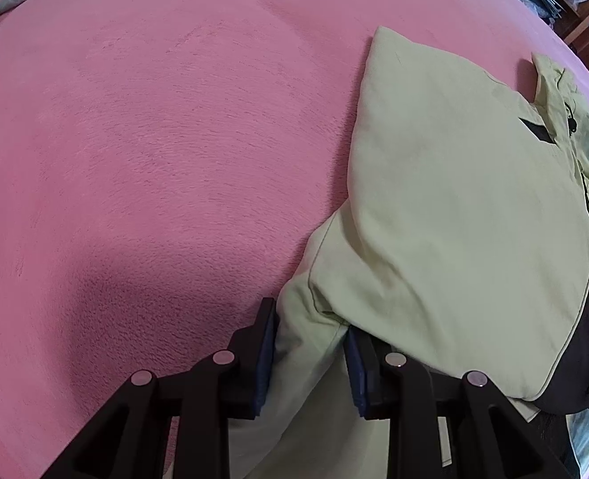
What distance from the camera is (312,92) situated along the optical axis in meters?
0.13

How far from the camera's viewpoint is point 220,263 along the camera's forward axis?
0.10 meters

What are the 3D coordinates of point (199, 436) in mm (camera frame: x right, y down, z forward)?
(-21, 43, 46)

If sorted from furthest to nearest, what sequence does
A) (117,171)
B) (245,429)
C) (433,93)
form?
(433,93)
(117,171)
(245,429)

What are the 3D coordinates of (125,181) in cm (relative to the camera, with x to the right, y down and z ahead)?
(-7.6, -2.6, 10.4)

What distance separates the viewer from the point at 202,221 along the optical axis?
0.349 feet

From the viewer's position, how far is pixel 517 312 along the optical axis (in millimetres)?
111

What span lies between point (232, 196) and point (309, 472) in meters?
0.12

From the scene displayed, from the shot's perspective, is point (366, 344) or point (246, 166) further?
point (246, 166)

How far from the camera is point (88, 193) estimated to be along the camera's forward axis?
0.328ft

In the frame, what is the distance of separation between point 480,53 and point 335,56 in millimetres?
201

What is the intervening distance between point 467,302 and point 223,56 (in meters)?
0.18

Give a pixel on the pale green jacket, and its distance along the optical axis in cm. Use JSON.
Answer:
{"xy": [461, 211], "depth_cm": 11.8}

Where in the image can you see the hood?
[581,151]

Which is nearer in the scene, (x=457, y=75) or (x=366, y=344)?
(x=366, y=344)

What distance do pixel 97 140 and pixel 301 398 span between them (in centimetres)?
14.9

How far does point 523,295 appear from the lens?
0.11 metres

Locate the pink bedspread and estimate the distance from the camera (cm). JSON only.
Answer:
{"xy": [150, 137], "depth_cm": 11.0}

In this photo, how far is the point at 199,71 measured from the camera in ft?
0.40

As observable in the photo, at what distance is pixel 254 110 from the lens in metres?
0.12
